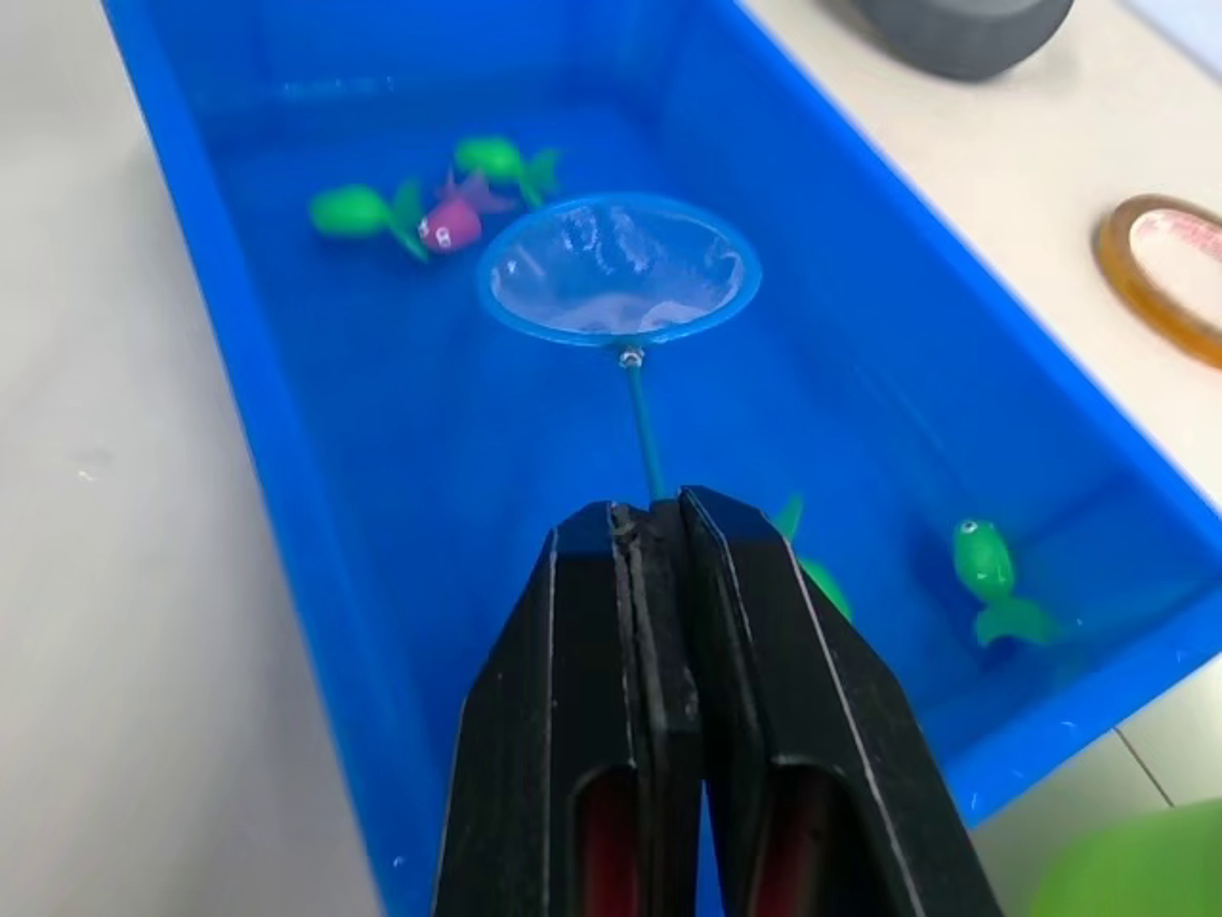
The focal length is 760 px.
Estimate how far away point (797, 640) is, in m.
0.064
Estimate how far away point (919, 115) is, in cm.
41.1
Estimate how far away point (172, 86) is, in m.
0.188
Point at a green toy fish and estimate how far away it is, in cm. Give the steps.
Location: (982, 554)
Opposite edges: (954, 532), (1021, 639)
Span in the image = sqrt((1021 - 954)**2 + (639 - 532)**2) = 126 px
Actual span ~ 3.4 cm
Depth = focal length * actual span / span in the image = 760 * 3.4 / 126 = 20.5 cm
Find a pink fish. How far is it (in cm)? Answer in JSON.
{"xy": [451, 224], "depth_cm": 24.8}
